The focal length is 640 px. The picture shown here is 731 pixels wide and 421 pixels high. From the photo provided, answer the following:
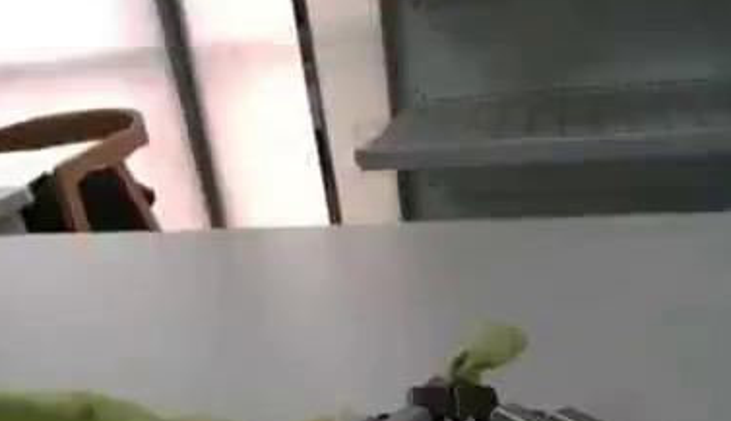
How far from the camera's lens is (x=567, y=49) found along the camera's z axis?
1.348 meters

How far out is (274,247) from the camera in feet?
1.917

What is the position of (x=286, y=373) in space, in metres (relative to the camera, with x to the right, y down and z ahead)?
(-0.046, 0.095, 0.376)

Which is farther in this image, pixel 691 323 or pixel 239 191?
pixel 239 191

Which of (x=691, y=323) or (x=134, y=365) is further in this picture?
(x=134, y=365)

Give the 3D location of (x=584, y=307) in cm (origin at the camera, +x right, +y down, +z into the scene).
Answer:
(13.9, 6.1, 39.1)

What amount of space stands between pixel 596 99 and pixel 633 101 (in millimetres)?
79

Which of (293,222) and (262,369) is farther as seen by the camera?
(293,222)

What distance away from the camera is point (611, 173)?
4.489 feet

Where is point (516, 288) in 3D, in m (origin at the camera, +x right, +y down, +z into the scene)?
(0.104, 0.053, 0.432)

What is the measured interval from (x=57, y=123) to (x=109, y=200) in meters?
0.465

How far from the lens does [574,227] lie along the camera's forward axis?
1.694 ft

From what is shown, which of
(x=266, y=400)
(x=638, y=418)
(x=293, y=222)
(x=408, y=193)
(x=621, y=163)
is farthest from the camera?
(x=293, y=222)

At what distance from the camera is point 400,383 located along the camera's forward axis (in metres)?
0.347

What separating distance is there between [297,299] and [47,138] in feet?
5.957

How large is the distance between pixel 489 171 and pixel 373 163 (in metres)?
0.407

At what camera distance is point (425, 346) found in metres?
0.378

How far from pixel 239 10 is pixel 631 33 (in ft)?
3.372

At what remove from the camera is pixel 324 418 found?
1.066ft

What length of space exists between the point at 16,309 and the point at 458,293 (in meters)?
0.355

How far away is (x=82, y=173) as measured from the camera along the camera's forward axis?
5.183 feet

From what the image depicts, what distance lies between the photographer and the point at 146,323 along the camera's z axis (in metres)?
0.473

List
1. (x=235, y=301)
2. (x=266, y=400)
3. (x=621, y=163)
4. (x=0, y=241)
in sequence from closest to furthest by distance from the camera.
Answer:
(x=266, y=400) < (x=235, y=301) < (x=0, y=241) < (x=621, y=163)
